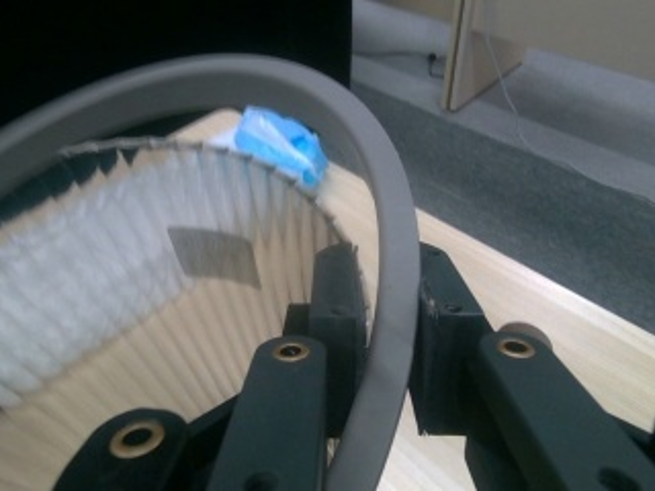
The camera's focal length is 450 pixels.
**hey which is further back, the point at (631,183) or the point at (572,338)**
The point at (631,183)

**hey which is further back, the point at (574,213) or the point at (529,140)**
The point at (529,140)

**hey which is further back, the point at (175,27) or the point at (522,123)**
The point at (522,123)

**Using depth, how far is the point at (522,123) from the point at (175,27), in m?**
1.28 m

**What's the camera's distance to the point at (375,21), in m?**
2.37 m

